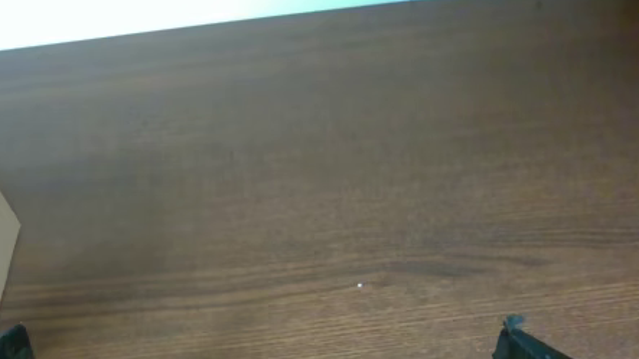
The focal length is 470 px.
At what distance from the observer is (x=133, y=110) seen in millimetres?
434

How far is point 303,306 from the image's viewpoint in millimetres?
273

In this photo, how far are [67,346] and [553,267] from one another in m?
0.289

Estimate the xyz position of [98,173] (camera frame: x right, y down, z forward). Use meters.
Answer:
(-0.180, -0.005, 0.363)

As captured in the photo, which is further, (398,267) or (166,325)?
(398,267)

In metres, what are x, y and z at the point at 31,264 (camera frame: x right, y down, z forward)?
(-0.193, 0.057, 0.293)

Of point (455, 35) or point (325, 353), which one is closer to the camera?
point (325, 353)

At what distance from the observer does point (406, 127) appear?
16.06 inches

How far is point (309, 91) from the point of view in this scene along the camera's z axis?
1.488ft

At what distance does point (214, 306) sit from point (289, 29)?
388 mm

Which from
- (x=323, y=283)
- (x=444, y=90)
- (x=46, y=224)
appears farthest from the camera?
(x=444, y=90)

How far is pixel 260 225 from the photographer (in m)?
0.321

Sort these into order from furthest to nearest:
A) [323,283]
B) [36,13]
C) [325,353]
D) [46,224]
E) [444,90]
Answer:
[36,13], [444,90], [46,224], [323,283], [325,353]

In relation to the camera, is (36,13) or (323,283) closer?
(323,283)

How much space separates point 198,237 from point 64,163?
0.155 metres

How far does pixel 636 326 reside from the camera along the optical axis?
0.268m

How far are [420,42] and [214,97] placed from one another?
0.779 feet

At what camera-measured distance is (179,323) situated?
0.263 m

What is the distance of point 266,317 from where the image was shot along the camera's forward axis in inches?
10.51

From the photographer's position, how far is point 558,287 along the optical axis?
0.287m

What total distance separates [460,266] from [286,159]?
15.4cm

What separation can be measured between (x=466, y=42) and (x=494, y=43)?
2.7cm

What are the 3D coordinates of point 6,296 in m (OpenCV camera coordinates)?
(-0.198, 0.074, 0.273)
